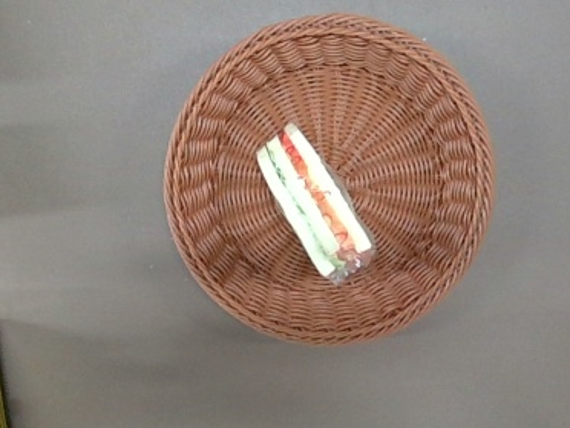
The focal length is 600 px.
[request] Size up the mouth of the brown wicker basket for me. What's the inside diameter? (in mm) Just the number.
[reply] 274
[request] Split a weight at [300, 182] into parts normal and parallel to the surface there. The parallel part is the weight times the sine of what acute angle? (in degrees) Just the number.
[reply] 40
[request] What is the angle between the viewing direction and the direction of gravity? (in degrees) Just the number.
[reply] 9
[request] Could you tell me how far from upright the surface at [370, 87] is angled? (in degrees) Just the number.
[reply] 89
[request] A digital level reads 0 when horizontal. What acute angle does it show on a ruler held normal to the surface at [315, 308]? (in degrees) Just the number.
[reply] 42
